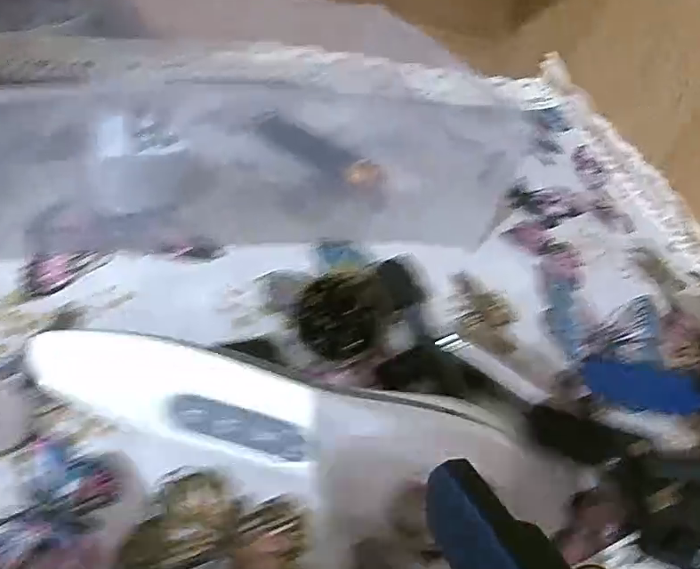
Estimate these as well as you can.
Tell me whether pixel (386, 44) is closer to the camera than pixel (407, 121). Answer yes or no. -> no
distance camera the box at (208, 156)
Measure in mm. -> about 190 millimeters
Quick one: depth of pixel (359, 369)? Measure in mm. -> about 202 millimeters
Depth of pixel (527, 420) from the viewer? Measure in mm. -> about 201 millimeters
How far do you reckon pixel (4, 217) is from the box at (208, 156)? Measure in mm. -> about 79 millimeters
